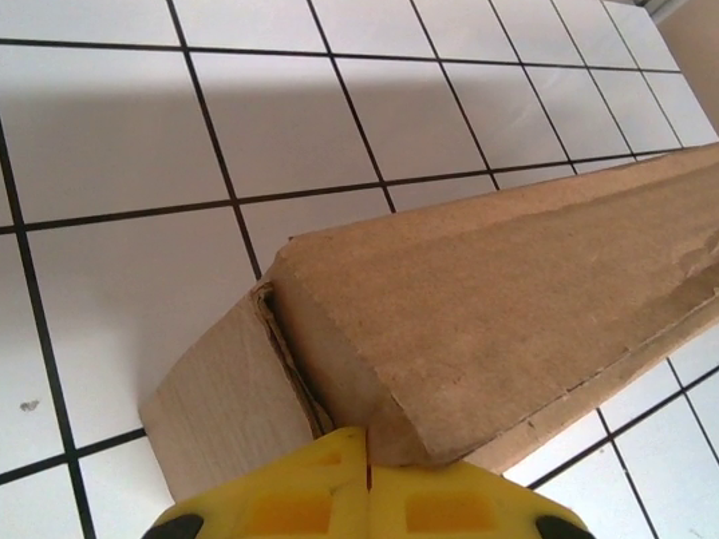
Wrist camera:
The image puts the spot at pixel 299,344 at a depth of 0.10 m.
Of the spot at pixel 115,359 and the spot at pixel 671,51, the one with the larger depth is the spot at pixel 671,51.
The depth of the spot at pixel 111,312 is 0.23 m.
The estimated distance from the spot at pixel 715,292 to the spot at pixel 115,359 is 0.22 m.
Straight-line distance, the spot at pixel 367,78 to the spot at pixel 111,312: 0.23 m.
